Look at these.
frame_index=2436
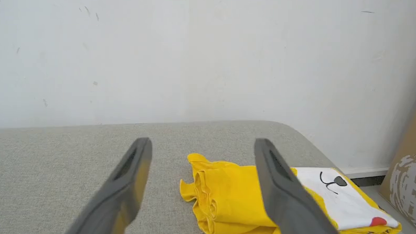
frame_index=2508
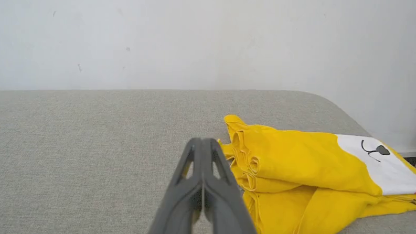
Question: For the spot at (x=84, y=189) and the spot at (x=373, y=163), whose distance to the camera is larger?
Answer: The spot at (x=373, y=163).

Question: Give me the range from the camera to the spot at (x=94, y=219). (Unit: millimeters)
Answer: 242 millimeters.

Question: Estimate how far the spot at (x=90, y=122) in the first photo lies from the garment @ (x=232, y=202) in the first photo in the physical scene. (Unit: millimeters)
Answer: 517 millimeters.

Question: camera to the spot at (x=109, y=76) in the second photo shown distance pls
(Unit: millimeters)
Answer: 652 millimeters.

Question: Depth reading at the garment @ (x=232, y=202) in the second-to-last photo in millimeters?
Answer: 266 millimeters.

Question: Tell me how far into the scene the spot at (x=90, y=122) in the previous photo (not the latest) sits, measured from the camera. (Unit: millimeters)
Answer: 658 millimeters.

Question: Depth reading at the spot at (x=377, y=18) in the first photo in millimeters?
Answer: 649 millimeters.

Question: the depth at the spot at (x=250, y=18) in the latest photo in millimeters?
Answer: 599 millimeters.

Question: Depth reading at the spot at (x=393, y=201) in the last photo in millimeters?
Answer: 279 millimeters.

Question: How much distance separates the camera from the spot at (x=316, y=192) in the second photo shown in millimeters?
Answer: 259 millimeters.

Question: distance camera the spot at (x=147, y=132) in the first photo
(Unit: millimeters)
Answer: 479 millimeters.

